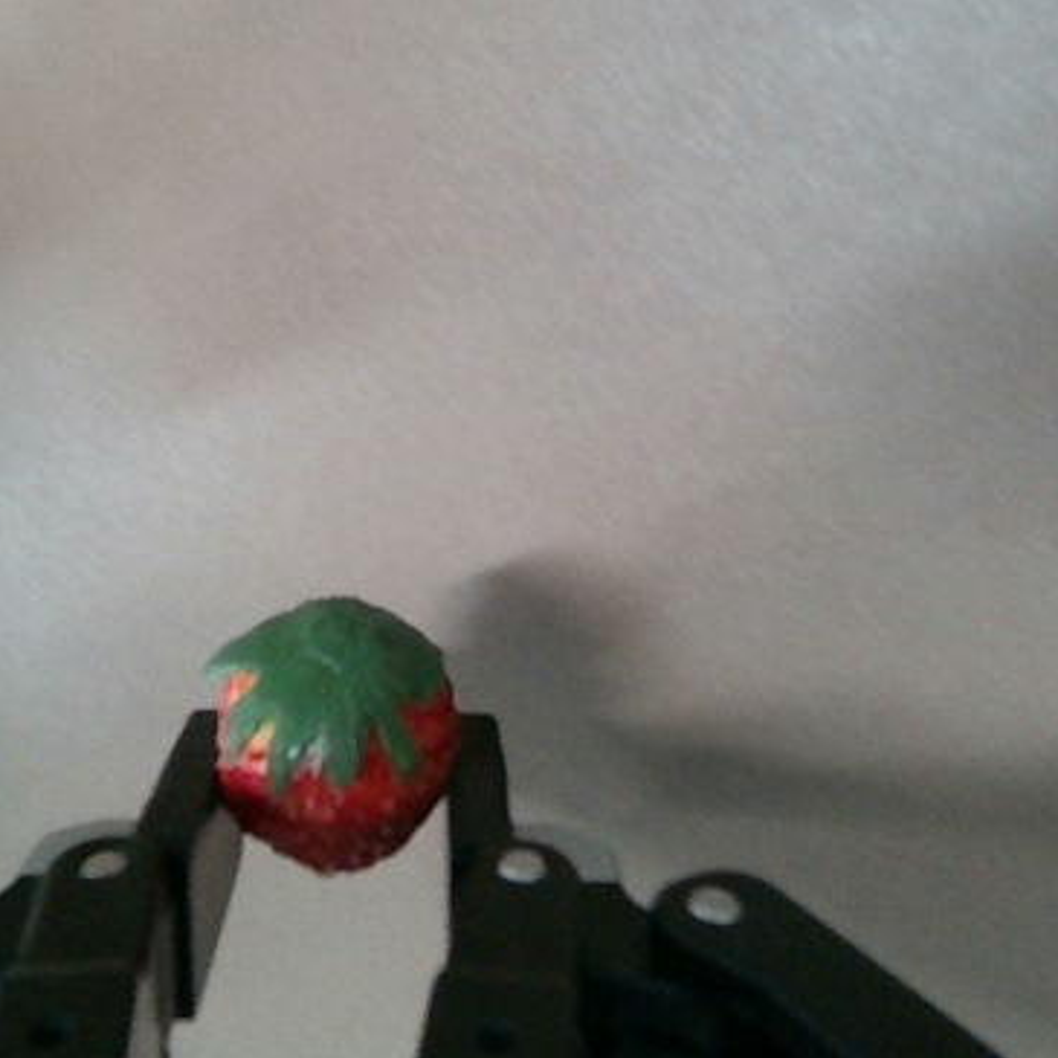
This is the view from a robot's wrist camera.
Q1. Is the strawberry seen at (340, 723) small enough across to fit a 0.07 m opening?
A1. yep

